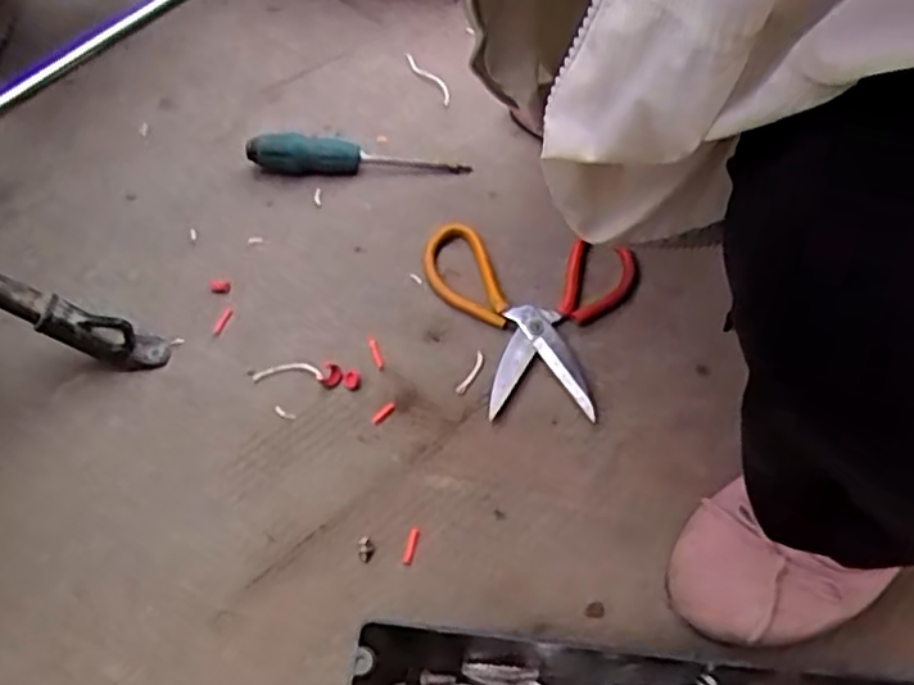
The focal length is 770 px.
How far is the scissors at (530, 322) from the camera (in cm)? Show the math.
Opposite edges: (424, 275), (638, 275)
Physical size across the view ≈ 16.4 cm
Apparent size = 638 - 424 = 214 px
Distance = focal length · physical size / apparent size = 770 · 16.4 / 214 = 59.0 cm
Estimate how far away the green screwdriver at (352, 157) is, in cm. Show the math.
Opposite edges: (255, 164), (469, 166)
Physical size across the view ≈ 19.0 cm
Apparent size = √((469 - 255)² + (166 - 164)²) = 214 px
Distance = focal length · physical size / apparent size = 770 · 19.0 / 214 = 68.4 cm
